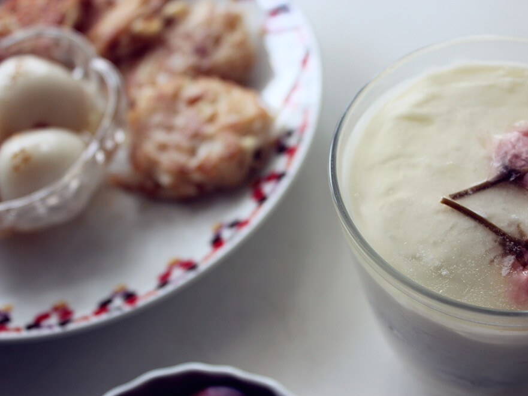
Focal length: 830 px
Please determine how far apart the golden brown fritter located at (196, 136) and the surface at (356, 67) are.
A string stretched from the golden brown fritter located at (196, 136) to the surface at (356, 67) would measure 7.7 centimetres.

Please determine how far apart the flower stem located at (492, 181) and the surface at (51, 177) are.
A string stretched from the flower stem located at (492, 181) to the surface at (51, 177) would measure 16.1 centimetres.

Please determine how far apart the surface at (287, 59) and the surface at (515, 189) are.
A string stretched from the surface at (287, 59) to the surface at (515, 189) would measure 14.7 centimetres.

